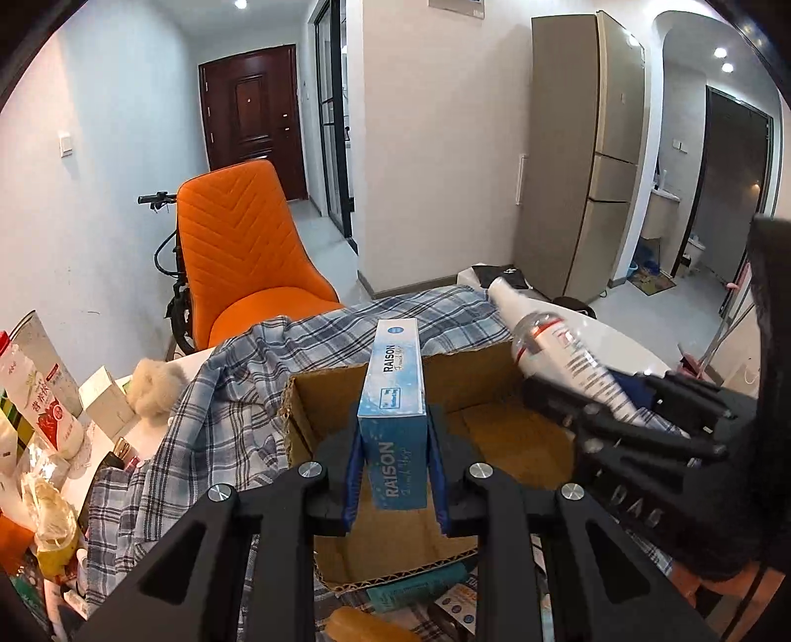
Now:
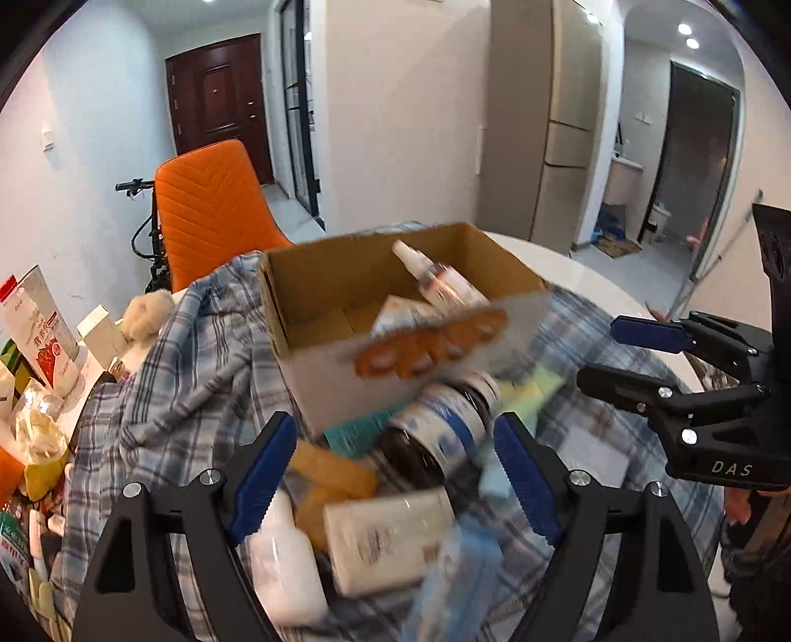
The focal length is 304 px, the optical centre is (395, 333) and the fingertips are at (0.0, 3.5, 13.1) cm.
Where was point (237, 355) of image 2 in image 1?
[258, 479]
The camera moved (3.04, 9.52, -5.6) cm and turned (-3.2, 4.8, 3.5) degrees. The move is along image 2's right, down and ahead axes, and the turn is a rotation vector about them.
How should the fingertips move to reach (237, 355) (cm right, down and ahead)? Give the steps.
Same point in image 1: (258, 479)
Lens distortion: too large to triangulate
Depth by eye ≈ 26.7 cm
Right of the camera ≈ -15.4 cm
Down from the camera ≈ 2.2 cm
Offset = (right, down, depth) - fingertips = (-15.4, 2.2, 26.7) - (0.0, 3.5, 13.1) = (-15.4, -1.3, 13.6) cm
Would the fingertips close on that exact spot? no
